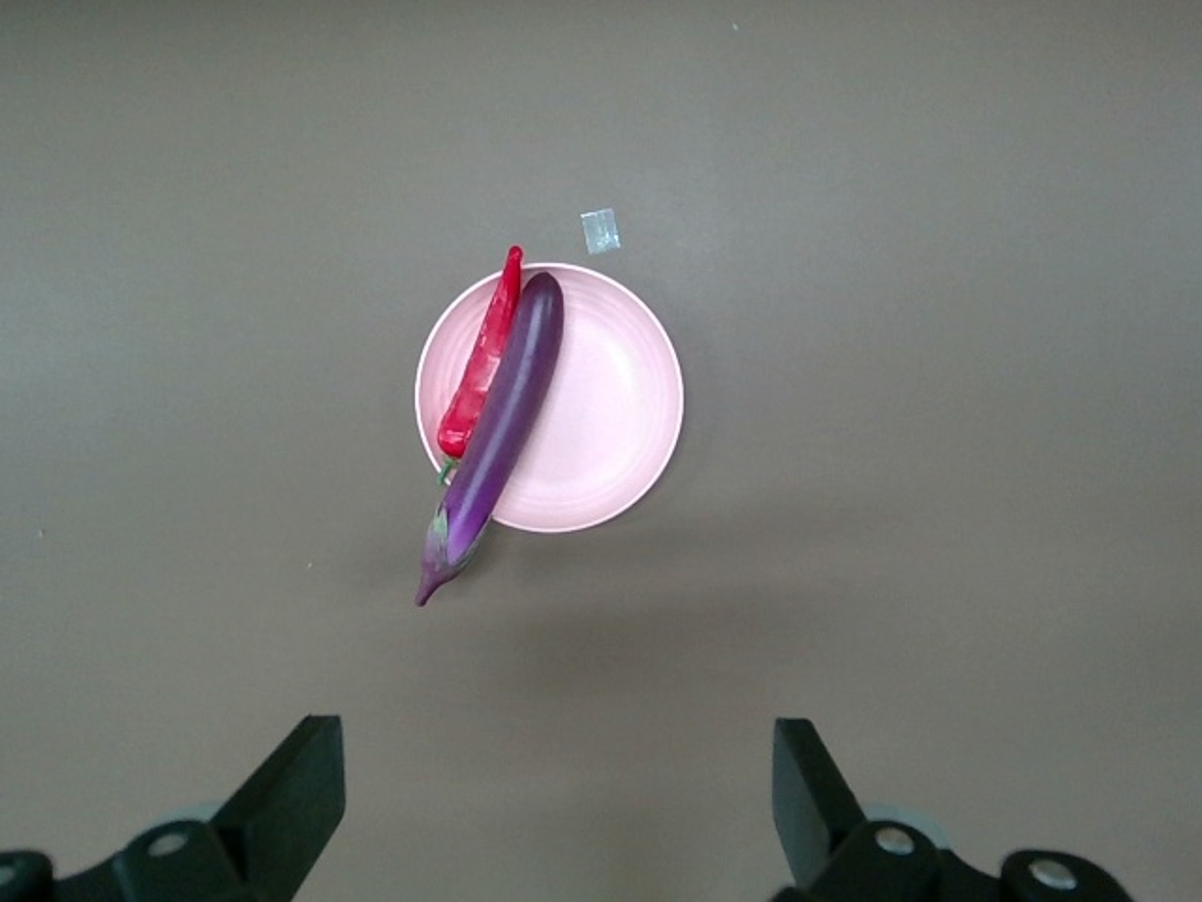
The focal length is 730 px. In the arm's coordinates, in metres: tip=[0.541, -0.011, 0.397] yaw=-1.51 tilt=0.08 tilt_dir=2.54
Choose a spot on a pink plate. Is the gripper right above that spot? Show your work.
Pink plate: pixel (607, 431)
Where the gripper would land: (619, 463)
Error right in the picture ≈ -0.009 m
Error up in the picture ≈ 0.024 m
Picture right, in the arm's axes = (cos(yaw), sin(yaw)) = (cos(-1.51), sin(-1.51)) = (0.061, -0.998)
Picture up, in the arm's axes = (-sin(yaw), cos(yaw)) = (0.998, 0.061)
Move = error right × picture right + error up × picture up = -0.009 × (0.061, -0.998) + 0.024 × (0.998, 0.061) = (0.023, 0.010) m
New position = tip + move = (0.541, -0.011) + (0.023, 0.010) = (0.564, -0.001) m
Distance to move = √(0.023² + 0.010²) = 0.025 m
Lined up (within 0.02 m)? 0.025 ≥ 0.02, so no
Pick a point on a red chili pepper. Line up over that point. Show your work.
Red chili pepper: pixel (464, 408)
Where the gripper would land: (619, 463)
Error right in the picture ≈ -0.111 m
Error up in the picture ≈ 0.044 m
Picture right, in the arm's axes = (cos(yaw), sin(yaw)) = (cos(-1.51), sin(-1.51)) = (0.061, -0.998)
Picture up, in the arm's axes = (-sin(yaw), cos(yaw)) = (0.998, 0.061)
Move = error right × picture right + error up × picture up = -0.111 × (0.061, -0.998) + 0.044 × (0.998, 0.061) = (0.037, 0.113) m
New position = tip + move = (0.541, -0.011) + (0.037, 0.113) = (0.578, 0.102) m
Distance to move = √(0.037² + 0.113²) = 0.119 m
Lined up before the move (within 0.02 m)? 0.119 ≥ 0.02, so no
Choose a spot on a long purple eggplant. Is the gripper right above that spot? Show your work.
Long purple eggplant: pixel (536, 337)
Where the gripper would land: (619, 463)
Error right in the picture ≈ -0.055 m
Error up in the picture ≈ 0.095 m
Picture right, in the arm's axes = (cos(yaw), sin(yaw)) = (cos(-1.51), sin(-1.51)) = (0.061, -0.998)
Picture up, in the arm's axes = (-sin(yaw), cos(yaw)) = (0.998, 0.061)
Move = error right × picture right + error up × picture up = -0.055 × (0.061, -0.998) + 0.095 × (0.998, 0.061) = (0.091, 0.061) m
New position = tip + move = (0.541, -0.011) + (0.091, 0.061) = (0.632, 0.050) m
Distance to move = √(0.091² + 0.061²) = 0.110 m
Lined up (within 0.02 m)? 0.110 ≥ 0.02, so no
